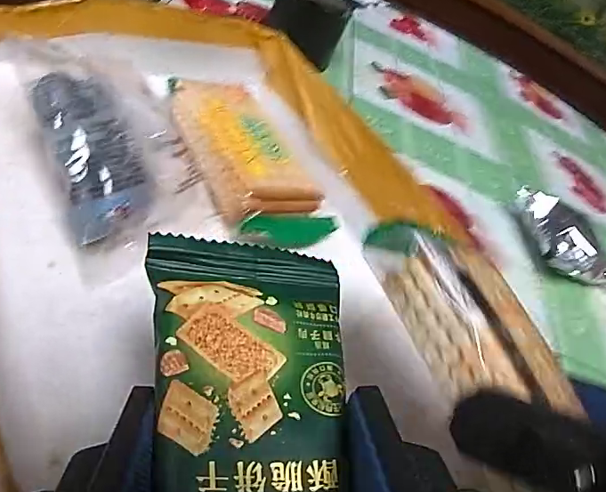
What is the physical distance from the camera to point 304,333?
0.131 meters

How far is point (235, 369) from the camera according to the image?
11.8 centimetres

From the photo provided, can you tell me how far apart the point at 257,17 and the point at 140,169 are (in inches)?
11.57

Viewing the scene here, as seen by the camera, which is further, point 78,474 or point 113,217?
point 113,217

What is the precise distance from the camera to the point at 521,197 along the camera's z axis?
1.193ft

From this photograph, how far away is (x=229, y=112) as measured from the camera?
264mm

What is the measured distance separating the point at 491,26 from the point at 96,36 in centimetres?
125.1

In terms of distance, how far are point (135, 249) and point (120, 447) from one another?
120 millimetres

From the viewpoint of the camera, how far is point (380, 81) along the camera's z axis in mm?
450

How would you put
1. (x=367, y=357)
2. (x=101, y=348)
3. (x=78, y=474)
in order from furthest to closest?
1. (x=367, y=357)
2. (x=101, y=348)
3. (x=78, y=474)

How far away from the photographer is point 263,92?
0.310 meters

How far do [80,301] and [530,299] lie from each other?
259 mm

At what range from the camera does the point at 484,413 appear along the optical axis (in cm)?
12.1

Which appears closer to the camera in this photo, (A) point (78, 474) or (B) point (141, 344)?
(A) point (78, 474)

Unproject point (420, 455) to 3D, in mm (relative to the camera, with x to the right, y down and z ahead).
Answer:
(23, 39, 96)

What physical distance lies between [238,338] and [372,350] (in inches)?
4.63

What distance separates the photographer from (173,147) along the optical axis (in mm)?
204

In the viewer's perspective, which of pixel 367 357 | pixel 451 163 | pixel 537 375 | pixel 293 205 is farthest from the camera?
pixel 451 163

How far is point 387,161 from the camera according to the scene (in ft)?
0.858

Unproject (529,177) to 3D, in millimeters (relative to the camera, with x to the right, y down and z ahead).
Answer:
(199, -60, 449)

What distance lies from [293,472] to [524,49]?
1439mm

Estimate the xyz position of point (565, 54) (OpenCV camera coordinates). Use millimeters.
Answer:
(708, -508, 1279)

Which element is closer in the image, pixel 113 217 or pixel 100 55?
pixel 113 217
